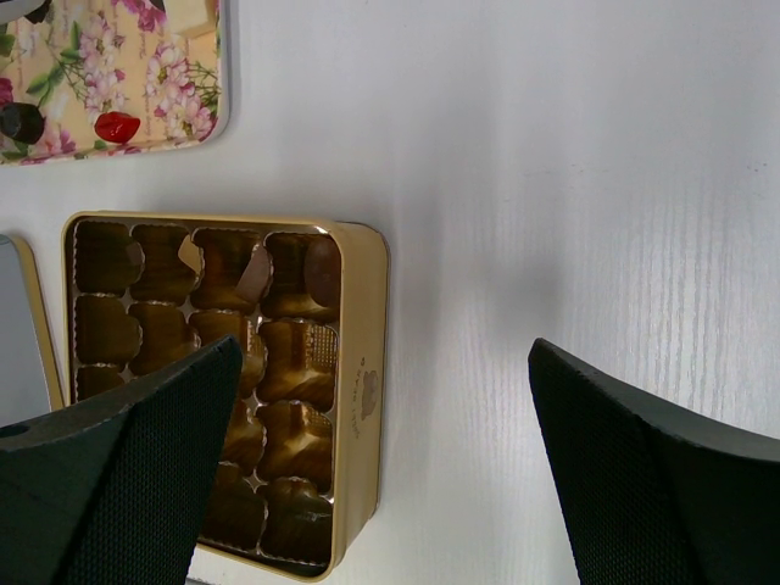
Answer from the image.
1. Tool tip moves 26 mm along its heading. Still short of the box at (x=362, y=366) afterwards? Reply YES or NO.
YES
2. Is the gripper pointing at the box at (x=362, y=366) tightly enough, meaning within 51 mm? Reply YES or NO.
NO
